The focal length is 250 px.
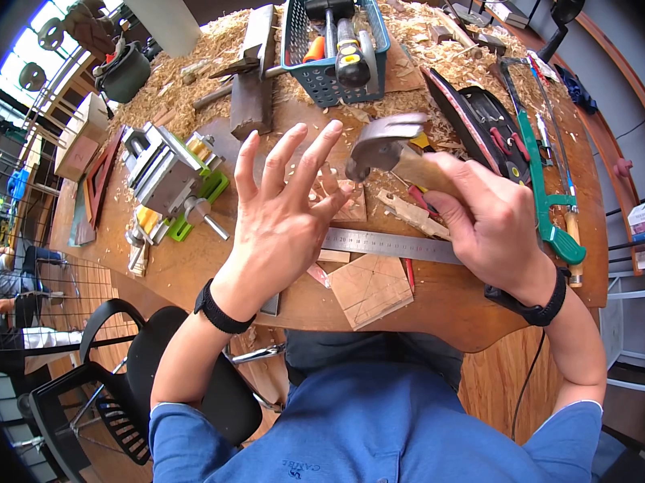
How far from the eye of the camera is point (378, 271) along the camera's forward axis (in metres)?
0.306

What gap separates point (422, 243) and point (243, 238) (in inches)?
8.51

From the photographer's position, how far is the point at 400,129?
149 millimetres

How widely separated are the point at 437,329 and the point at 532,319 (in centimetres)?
14.7

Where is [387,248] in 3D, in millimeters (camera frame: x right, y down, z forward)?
(83, 9, 307)

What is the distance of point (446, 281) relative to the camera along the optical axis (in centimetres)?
30.5

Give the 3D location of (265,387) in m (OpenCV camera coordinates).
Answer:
(-0.279, 0.690, 1.005)

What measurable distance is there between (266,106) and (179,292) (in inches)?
12.90

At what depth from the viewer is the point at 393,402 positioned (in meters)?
0.269

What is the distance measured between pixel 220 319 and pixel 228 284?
0.038 metres

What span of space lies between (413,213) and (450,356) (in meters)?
0.331

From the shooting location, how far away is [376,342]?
428 mm

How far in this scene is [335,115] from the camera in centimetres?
36.3

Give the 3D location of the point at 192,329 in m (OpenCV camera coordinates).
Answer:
(-0.144, 0.095, 0.231)

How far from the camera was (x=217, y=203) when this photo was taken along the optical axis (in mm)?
364

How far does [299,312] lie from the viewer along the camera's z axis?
32.3 centimetres

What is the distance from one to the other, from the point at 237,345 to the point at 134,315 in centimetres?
56.0

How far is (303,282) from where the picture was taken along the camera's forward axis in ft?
1.067
